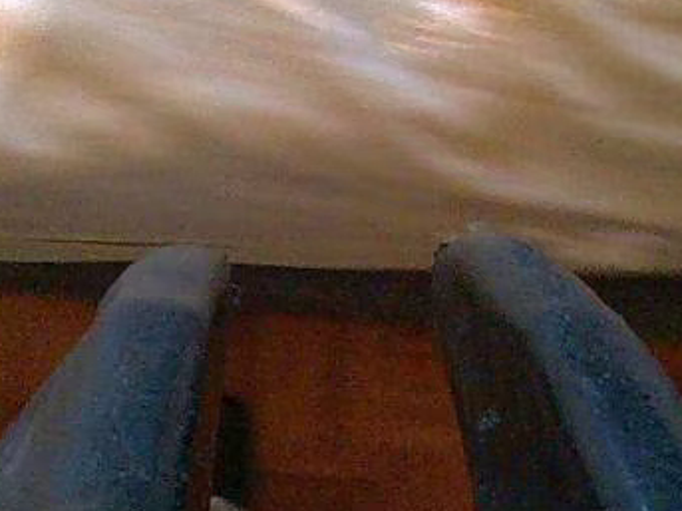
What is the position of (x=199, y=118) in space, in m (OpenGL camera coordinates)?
(-0.049, 0.047, -0.271)

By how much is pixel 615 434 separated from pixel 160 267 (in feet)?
0.152

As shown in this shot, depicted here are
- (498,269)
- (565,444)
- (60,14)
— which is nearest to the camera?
(565,444)

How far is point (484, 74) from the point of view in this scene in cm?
27.0

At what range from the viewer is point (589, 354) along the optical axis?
7.0cm

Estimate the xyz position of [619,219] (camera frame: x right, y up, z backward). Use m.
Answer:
(0.108, 0.014, -0.318)

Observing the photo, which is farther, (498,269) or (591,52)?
(591,52)

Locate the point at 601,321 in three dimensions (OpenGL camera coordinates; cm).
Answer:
(2.3, -0.6, -7.4)

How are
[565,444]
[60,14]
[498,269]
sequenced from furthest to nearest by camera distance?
[60,14]
[498,269]
[565,444]

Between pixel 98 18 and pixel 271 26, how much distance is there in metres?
0.056

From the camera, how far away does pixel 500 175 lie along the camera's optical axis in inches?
11.65

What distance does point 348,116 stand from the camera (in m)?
0.274

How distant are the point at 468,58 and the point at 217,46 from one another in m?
0.083

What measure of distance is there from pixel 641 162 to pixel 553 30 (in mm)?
64

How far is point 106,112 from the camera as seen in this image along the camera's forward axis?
0.874 feet

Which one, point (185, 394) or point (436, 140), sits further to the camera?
point (436, 140)

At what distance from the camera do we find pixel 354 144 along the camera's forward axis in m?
0.282

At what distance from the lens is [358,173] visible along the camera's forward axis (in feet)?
0.962

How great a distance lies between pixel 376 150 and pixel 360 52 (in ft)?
0.123

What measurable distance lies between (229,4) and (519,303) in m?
0.202

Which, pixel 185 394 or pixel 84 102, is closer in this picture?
pixel 185 394

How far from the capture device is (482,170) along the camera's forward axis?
294mm

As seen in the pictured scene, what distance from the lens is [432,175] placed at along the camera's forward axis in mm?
295
